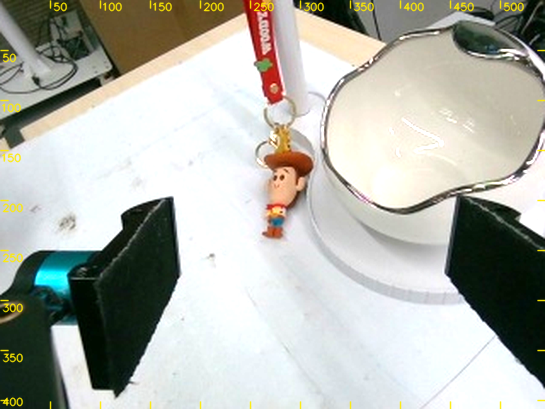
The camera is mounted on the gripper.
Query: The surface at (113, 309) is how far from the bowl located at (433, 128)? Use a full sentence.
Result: The bowl located at (433, 128) and the surface at (113, 309) sit about 25.2 cm from each other.
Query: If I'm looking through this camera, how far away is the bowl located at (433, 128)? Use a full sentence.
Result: The camera sees the bowl located at (433, 128) at a depth of 26.2 cm.
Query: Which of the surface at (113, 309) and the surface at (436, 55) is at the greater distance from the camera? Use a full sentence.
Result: Comparing the surface at (436, 55) and the surface at (113, 309), the more distant object is the surface at (436, 55).
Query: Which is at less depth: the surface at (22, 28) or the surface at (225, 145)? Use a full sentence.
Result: For the surface at (22, 28) versus the surface at (225, 145), closer to the camera is the surface at (225, 145).
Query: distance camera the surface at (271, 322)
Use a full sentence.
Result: Judging by eye, the surface at (271, 322) is 24.3 cm from the camera.
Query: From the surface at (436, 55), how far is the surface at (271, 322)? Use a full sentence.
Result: The straight-line distance between the surface at (436, 55) and the surface at (271, 322) is 20.2 cm.
